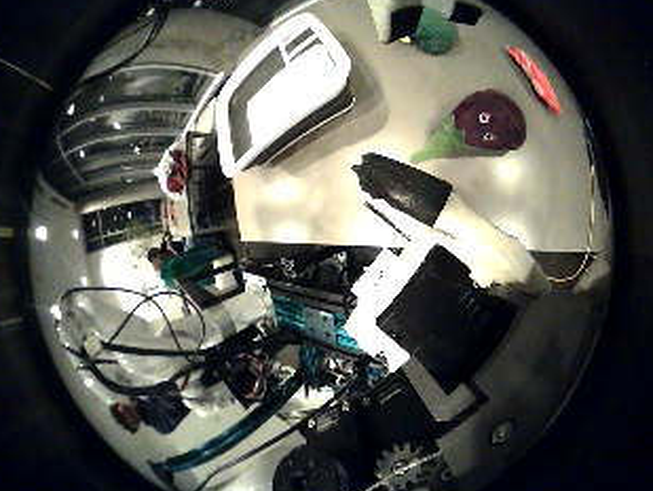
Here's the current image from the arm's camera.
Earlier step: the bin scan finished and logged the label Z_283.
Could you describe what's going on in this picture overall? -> A fisheye view shows a pale table with a few colourful objects and a white container on it, with black and white robot parts reaching over the edge. Below and to the left are tangled cables and equipment, and a room with bright lights is visible in the background.
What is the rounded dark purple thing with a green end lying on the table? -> It looks like a toy eggplant.
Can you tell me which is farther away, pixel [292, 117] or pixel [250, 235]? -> pixel [250, 235]
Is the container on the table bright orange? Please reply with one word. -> No
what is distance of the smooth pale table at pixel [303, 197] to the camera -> 378 millimeters
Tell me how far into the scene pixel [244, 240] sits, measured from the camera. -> 572 millimeters
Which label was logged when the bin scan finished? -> Z_283
